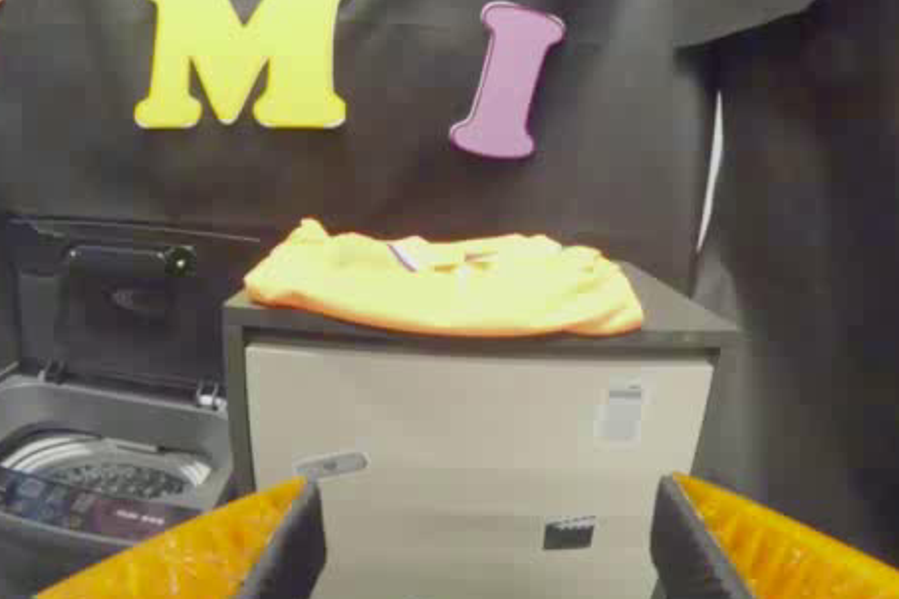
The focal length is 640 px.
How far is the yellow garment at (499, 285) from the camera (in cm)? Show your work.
Actual size ~ 28.8 cm
Edge pixels: (255, 269), (635, 295)
Apparent size = sqrt((635 - 255)**2 + (295 - 269)**2) = 381 px
Distance from the camera = focal length * actual size / apparent size = 640 * 28.8 / 381 = 48.4 cm
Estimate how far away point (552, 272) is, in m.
0.53
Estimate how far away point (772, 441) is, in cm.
84.0
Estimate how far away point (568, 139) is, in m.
1.06
